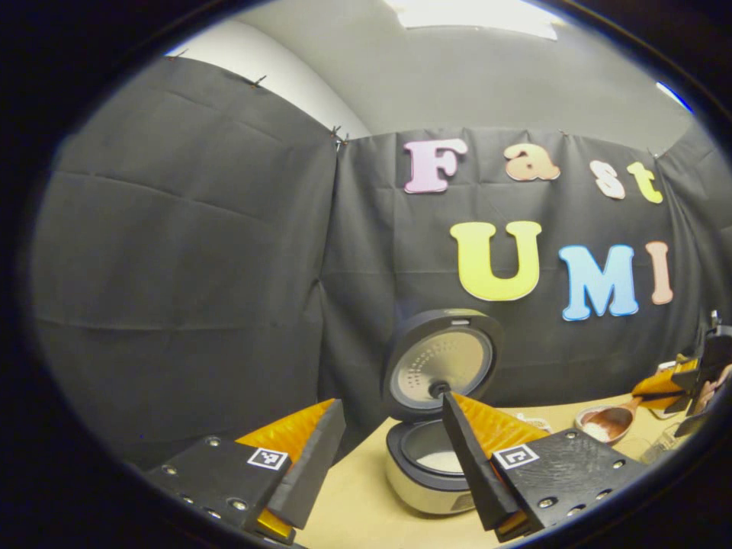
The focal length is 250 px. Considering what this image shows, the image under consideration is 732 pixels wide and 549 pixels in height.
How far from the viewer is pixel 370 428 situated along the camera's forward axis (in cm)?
85.9

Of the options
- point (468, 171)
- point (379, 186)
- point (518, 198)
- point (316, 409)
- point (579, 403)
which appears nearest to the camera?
point (316, 409)

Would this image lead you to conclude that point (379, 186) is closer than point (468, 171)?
No

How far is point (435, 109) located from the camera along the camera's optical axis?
1989mm

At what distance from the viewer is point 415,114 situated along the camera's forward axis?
216.3 cm

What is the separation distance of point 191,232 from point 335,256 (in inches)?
22.93

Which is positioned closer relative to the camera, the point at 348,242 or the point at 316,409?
the point at 316,409

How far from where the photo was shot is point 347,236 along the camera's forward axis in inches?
39.33

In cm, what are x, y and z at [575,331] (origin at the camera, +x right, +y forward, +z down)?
(74.7, 61.4, 23.5)

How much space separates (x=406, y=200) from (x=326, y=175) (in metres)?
0.43

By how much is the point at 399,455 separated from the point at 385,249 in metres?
0.79

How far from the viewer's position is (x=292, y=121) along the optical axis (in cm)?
89.2

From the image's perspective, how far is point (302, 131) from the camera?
957mm

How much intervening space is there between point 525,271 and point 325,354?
0.85 metres

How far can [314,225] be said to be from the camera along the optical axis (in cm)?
99.4

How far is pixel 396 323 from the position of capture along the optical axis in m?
0.87

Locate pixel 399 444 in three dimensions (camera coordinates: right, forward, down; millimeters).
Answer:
(47, 311, 322)
